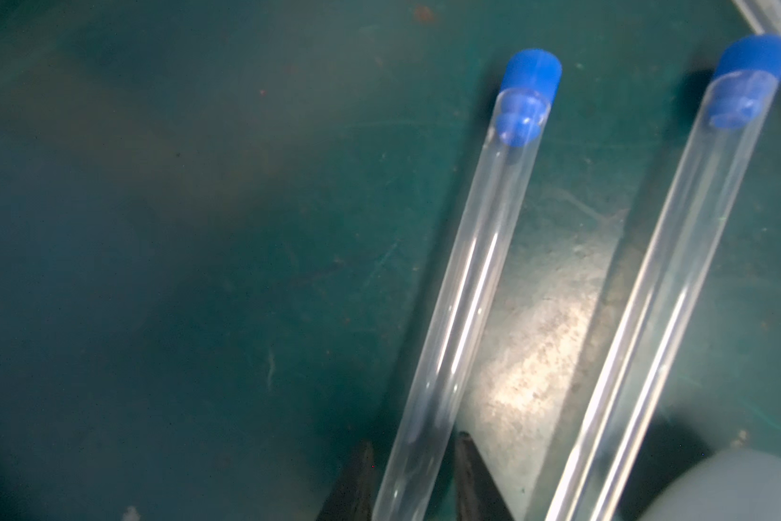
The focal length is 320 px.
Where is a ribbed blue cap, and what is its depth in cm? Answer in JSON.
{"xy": [534, 68], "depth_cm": 8.5}
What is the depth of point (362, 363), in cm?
9.4
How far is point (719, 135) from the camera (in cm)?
9.4
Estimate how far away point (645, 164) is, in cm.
9.7
